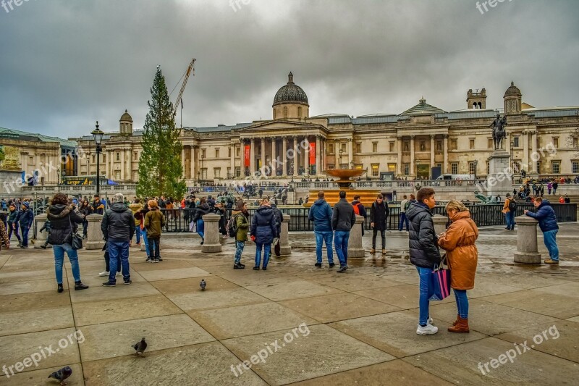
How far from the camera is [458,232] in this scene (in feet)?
21.2

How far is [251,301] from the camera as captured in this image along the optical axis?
848 centimetres

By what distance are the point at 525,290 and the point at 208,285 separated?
6549 millimetres

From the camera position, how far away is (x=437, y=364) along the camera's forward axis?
5.42 meters

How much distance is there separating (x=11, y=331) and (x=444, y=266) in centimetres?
639

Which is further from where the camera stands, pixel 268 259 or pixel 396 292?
pixel 268 259

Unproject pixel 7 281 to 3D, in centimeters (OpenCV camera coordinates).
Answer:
(-654, 205, 1073)

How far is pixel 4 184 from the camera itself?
44.9 m

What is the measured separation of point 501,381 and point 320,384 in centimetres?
195

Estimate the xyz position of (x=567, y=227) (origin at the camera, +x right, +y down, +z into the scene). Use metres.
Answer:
(15.27, 1.91, 25.47)

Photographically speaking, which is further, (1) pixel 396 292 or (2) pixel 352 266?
(2) pixel 352 266

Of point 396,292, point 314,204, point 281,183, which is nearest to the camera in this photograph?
point 396,292

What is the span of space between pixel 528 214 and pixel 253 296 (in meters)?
8.34

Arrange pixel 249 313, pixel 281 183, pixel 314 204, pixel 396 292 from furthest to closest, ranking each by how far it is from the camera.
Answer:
pixel 281 183 > pixel 314 204 > pixel 396 292 > pixel 249 313

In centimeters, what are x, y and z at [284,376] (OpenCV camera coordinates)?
(-5, 203, 512)

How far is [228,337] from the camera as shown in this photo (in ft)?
21.2

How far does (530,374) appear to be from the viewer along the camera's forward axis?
16.9 ft

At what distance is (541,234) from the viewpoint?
72.3ft

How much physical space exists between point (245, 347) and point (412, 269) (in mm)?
7191

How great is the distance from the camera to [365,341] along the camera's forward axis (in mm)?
6219

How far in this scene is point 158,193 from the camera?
43.6m

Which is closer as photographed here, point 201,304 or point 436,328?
point 436,328

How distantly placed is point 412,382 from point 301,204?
37013 mm
